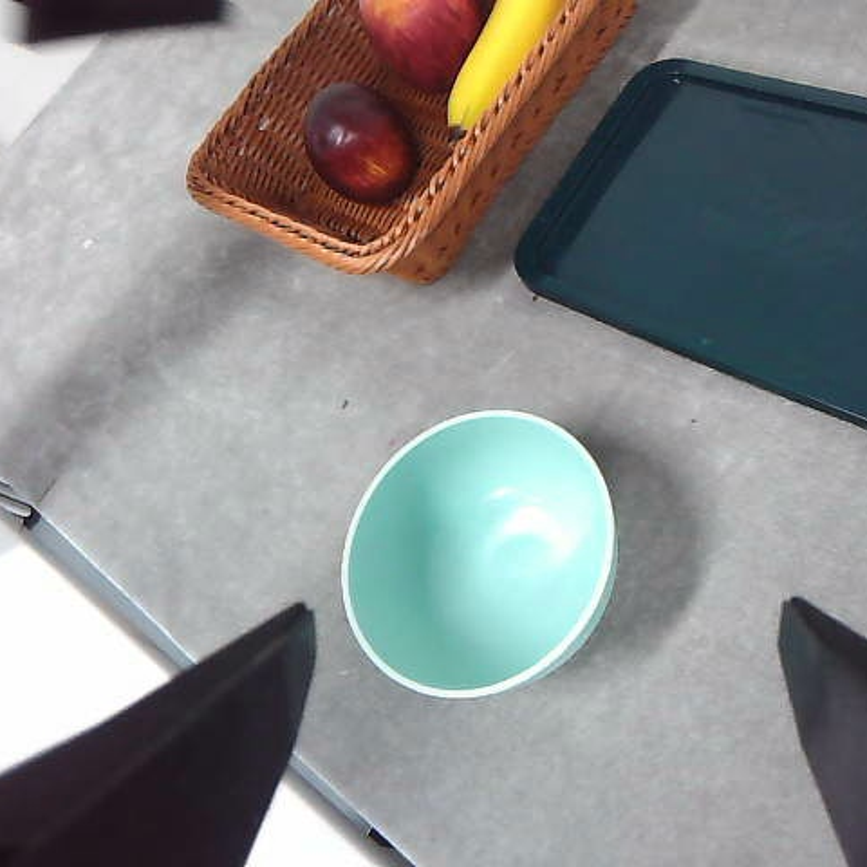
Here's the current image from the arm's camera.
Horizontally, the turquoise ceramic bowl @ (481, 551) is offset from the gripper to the left.
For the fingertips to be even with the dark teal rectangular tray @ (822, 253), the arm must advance 11.3 in.
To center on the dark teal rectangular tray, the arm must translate right.
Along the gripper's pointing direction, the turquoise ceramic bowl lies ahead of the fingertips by 9.4 in.
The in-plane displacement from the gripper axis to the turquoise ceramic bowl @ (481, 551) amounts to 1.3 in to the left and 4.8 in down.
